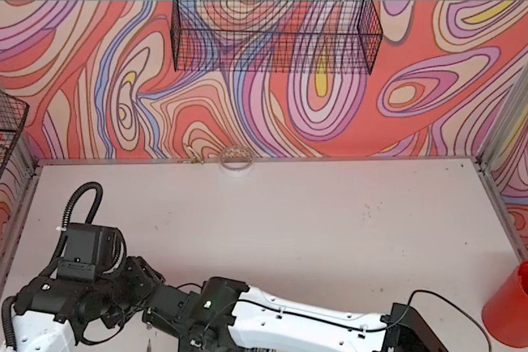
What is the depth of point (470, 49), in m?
1.030
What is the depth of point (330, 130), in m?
1.202
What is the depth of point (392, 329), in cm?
51.3
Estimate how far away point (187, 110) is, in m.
1.148
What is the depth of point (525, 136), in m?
1.111
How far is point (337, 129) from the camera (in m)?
1.201
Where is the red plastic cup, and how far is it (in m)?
(521, 311), 0.823 m
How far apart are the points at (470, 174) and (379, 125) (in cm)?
26.6
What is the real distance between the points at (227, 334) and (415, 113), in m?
0.820
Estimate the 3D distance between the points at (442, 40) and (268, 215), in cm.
53.5
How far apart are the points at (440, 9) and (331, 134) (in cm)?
36.8
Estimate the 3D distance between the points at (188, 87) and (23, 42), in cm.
35.7
